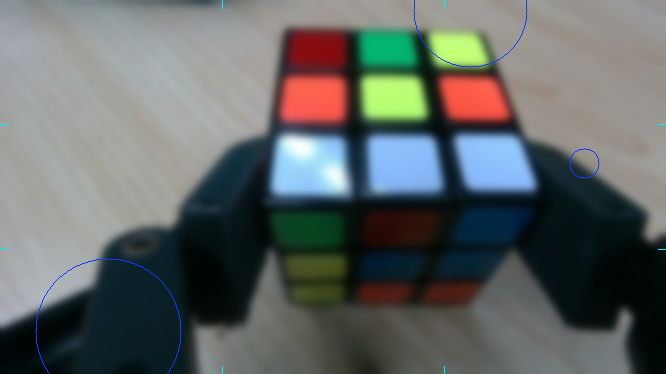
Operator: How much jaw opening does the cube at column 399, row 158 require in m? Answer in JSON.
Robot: {"estimate_m": 0.05}
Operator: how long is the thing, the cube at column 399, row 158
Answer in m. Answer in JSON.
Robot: {"estimate_m": 0.07}
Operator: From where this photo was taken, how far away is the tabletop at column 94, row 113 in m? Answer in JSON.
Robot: {"estimate_m": 0.16}
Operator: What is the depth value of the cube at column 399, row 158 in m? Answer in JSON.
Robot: {"estimate_m": 0.07}
